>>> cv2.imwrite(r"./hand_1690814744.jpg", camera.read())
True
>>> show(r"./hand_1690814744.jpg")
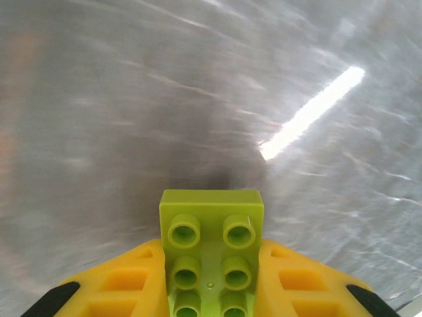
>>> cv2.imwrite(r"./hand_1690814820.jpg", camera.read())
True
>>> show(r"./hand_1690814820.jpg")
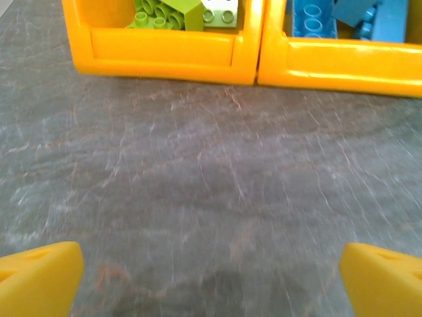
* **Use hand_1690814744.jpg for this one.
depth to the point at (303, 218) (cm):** 11
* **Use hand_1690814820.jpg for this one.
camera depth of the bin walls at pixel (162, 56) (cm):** 16
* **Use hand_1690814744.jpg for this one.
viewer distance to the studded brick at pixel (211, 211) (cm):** 8
